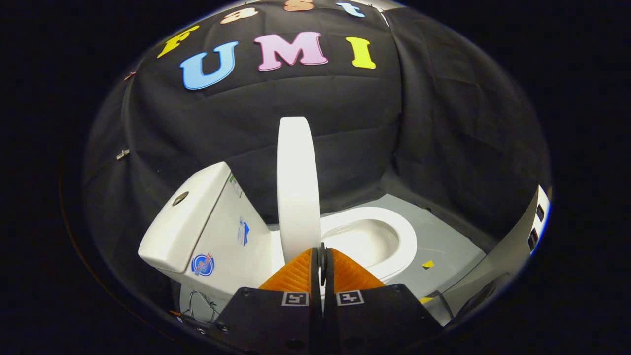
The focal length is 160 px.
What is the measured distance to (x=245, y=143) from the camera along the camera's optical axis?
692mm

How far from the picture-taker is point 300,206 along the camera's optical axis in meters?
0.136

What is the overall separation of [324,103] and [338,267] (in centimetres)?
81.4

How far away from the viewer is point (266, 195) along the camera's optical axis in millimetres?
894

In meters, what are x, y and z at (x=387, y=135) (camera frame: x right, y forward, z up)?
(0.455, 0.975, 0.372)

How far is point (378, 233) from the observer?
54.9cm

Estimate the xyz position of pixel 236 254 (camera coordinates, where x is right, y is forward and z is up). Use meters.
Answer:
(-0.171, 0.272, -0.167)

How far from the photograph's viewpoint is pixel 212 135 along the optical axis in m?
0.599

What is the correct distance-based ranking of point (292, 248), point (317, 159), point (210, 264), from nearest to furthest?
point (292, 248), point (210, 264), point (317, 159)

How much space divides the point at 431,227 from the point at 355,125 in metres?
0.876

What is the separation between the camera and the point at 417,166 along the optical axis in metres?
1.020

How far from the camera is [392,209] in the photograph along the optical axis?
3.477 ft

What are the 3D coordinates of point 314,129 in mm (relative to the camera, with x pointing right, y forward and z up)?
(-27, 781, 316)

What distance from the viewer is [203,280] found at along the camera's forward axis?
14.3 cm

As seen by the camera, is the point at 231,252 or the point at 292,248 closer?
the point at 292,248

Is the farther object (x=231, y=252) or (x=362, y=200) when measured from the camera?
(x=362, y=200)

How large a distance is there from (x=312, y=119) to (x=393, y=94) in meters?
0.589

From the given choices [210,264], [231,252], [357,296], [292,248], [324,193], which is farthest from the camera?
[324,193]

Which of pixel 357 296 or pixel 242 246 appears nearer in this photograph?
pixel 357 296

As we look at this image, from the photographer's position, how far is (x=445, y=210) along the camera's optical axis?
0.913 meters

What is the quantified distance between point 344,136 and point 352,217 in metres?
0.538

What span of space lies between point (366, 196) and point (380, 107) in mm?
730
